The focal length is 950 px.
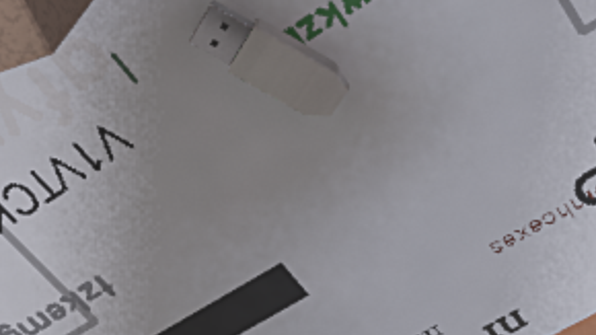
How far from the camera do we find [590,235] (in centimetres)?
27.3

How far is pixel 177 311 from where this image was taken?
0.292 meters

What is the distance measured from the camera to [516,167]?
263 millimetres

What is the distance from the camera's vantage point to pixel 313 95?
0.809 ft

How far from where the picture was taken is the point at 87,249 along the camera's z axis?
0.926ft

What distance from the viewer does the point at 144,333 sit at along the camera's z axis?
29.6cm

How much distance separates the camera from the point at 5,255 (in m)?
0.285

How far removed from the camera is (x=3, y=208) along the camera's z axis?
277mm
